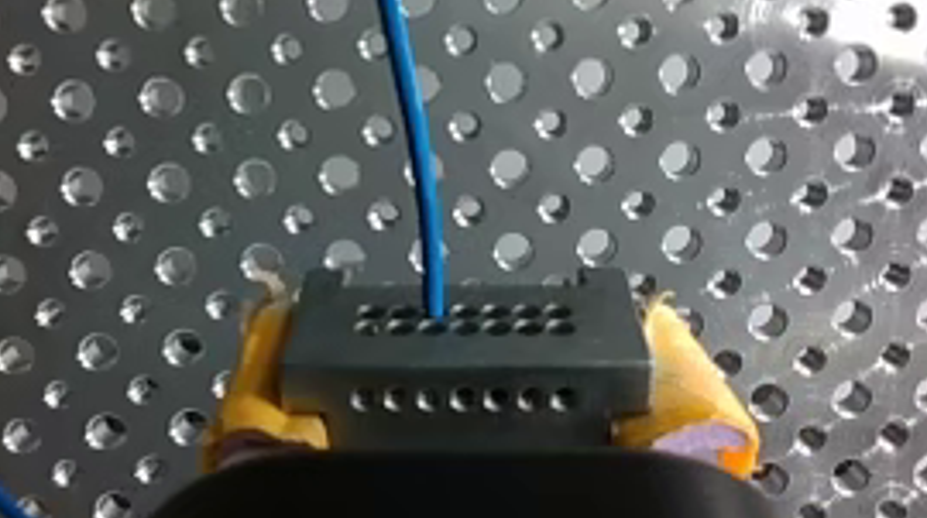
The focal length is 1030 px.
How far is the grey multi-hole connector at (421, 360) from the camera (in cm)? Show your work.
Physical span ≈ 4.0 cm
Edges: (283, 360), (647, 360)
Apparent span = 647 − 283 = 364 px
Depth = focal length × physical span / apparent span = 1030 × 4.0 / 364 = 11.3 cm
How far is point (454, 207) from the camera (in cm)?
24.4
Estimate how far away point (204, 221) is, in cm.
24.5
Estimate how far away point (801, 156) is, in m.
0.243
